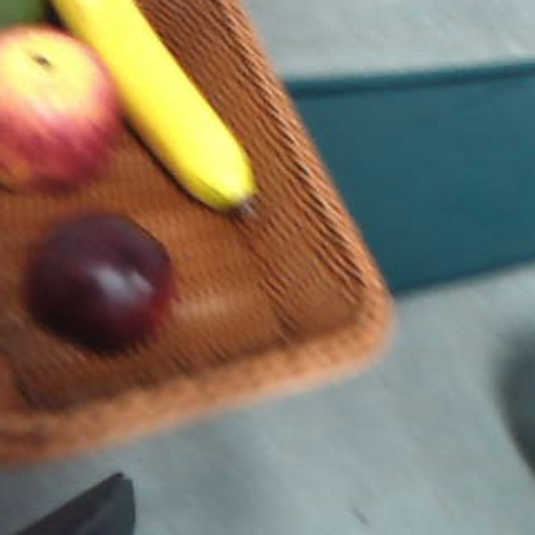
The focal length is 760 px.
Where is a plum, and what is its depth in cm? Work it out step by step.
Position in the image: (101, 282)
Edge pixels: (37, 252), (165, 312)
Span in pixels = √((165 − 37)² + (312 − 252)²) = 141 px
Physical span ≈ 5.7 cm
Depth = focal length × physical span ÷ span in pixels = 760 × 5.7 ÷ 141 = 30.7 cm
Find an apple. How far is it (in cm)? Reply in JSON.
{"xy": [36, 104], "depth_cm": 33.2}
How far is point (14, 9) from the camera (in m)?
0.37
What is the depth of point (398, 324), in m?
0.43
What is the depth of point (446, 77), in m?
0.55
